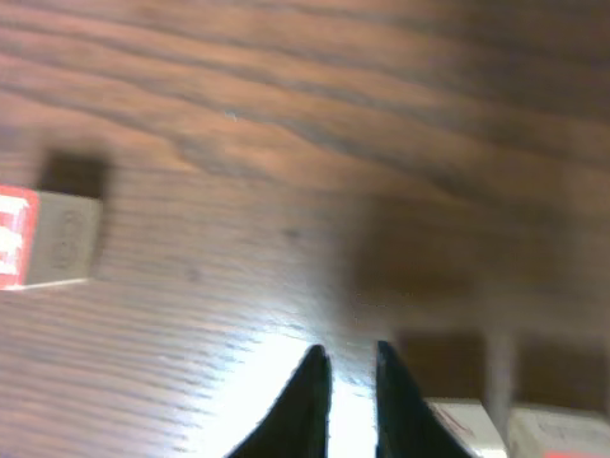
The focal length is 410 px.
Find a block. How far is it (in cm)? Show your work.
Pixel: (20, 233)
Opposite edges: (7, 289), (22, 188)
Span in the image = sqrt((22 - 7)**2 + (289 - 188)**2) = 102 px
Actual span ~ 3.0 cm
Depth = focal length * actual span / span in the image = 410 * 3.0 / 102 = 12.1 cm
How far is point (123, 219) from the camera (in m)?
0.15
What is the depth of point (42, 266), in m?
0.13
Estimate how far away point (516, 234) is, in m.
0.13
